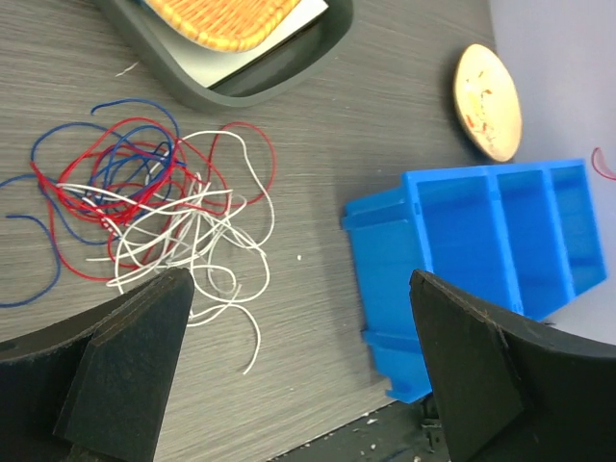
Query: How far does the TCP still need to travel forward to reach the level of the blue bin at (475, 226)?
Result: Something like 214 mm.
Query: Should you shift left or right to be lined up with the blue bin?
Result: Right.
